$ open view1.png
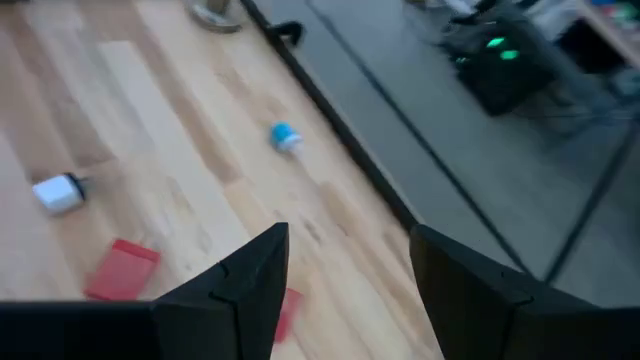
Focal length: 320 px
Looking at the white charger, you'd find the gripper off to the right in this shot.
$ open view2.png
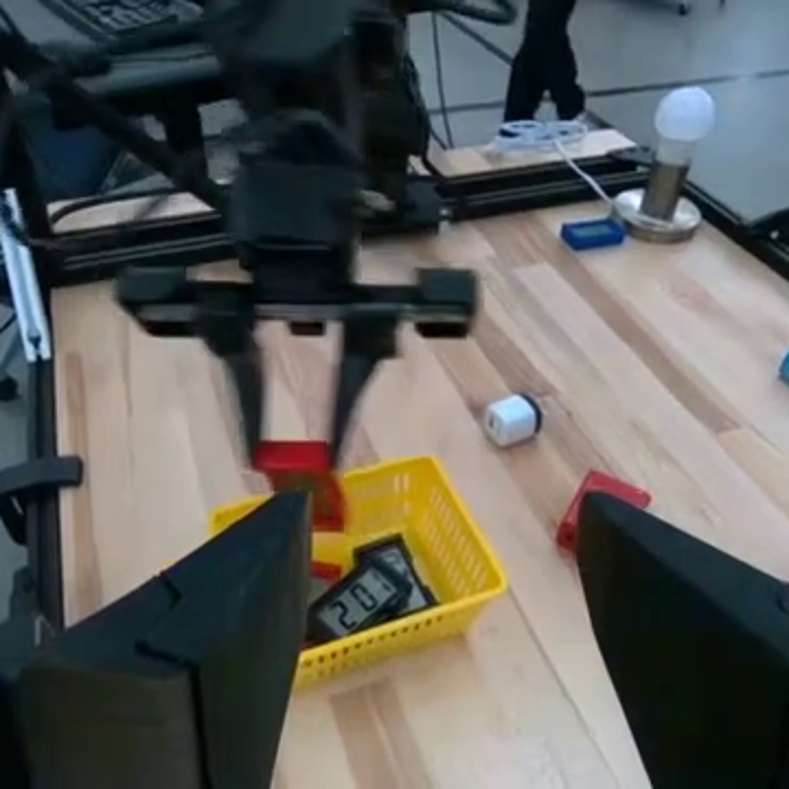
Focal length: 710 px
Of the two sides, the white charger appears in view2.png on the right.
